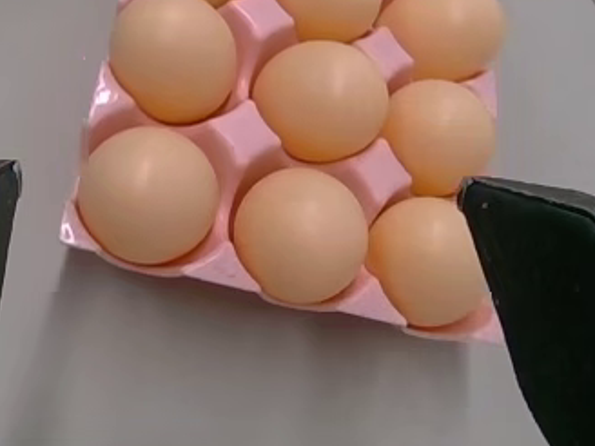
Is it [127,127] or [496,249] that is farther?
[127,127]

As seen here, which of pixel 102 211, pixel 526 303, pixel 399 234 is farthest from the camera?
pixel 399 234

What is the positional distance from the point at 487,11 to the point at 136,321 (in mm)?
162

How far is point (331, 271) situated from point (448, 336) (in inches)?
1.98

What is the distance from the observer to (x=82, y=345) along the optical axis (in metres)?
0.203

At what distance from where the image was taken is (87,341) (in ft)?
0.668

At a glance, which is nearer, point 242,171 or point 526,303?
point 526,303

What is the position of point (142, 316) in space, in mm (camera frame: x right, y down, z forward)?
(-46, 28, 213)

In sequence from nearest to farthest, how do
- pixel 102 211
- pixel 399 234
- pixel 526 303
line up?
pixel 526 303, pixel 102 211, pixel 399 234

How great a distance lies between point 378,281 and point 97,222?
0.084 m

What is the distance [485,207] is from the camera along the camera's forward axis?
0.339 feet

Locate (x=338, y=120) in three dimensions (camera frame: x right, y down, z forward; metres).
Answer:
(0.012, -0.031, 0.219)

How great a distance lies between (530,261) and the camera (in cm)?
9.2

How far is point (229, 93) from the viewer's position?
0.226 metres

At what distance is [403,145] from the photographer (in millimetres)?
235

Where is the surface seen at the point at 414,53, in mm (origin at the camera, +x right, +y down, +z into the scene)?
(41, -61, 259)

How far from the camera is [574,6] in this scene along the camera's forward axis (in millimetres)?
359

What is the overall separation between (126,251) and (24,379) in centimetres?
4.5

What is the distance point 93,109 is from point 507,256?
0.450 ft

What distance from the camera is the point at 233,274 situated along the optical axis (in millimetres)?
201

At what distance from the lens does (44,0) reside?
9.62 inches

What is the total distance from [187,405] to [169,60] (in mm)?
99

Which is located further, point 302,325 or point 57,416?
point 302,325
